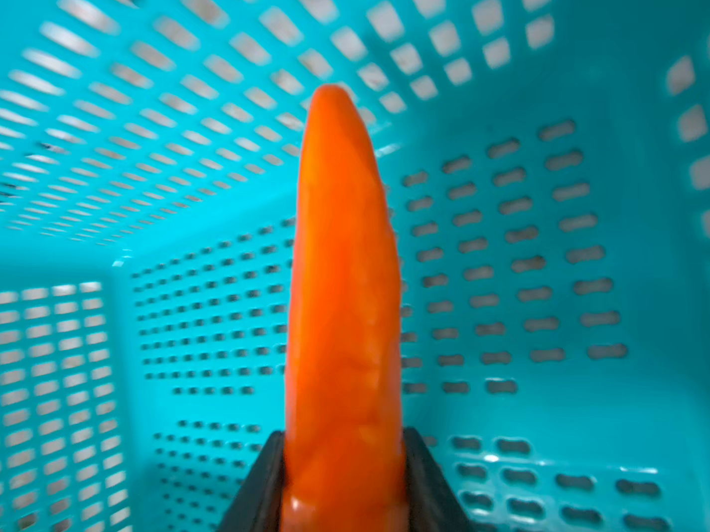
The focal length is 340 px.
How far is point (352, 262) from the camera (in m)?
0.074
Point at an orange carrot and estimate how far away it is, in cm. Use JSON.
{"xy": [346, 500], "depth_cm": 6.8}
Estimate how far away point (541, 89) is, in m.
0.102
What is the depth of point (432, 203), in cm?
12.3
